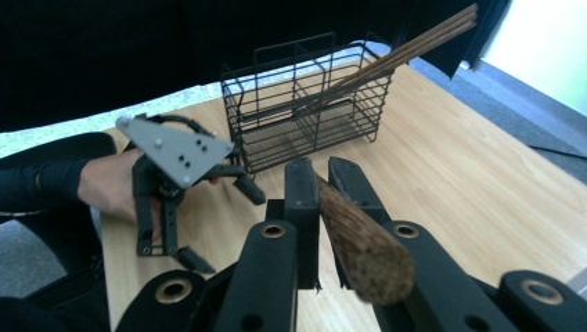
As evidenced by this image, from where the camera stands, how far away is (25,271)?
3.243 ft

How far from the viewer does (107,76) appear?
1131mm

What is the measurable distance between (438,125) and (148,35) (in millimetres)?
1068

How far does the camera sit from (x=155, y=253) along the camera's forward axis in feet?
0.90

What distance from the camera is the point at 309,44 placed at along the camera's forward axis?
1495 millimetres

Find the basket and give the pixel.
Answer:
(305, 104)

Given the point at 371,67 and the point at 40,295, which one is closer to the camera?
the point at 371,67

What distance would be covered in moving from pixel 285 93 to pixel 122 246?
36.0cm

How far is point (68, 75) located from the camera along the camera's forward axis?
1058 millimetres

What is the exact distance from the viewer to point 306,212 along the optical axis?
0.261ft

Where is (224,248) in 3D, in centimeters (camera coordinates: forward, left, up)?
(34.8, 7.9, -9.6)

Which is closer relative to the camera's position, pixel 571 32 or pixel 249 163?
pixel 249 163

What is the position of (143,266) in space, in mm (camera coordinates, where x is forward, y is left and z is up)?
(333, 167, -112)

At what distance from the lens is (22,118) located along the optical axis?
42.73 inches

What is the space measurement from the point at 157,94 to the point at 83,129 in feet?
1.39

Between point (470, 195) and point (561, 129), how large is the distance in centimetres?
149.8

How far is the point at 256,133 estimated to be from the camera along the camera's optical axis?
47.9 centimetres

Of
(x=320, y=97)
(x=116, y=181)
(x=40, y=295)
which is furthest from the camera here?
(x=40, y=295)

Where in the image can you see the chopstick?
(353, 234)
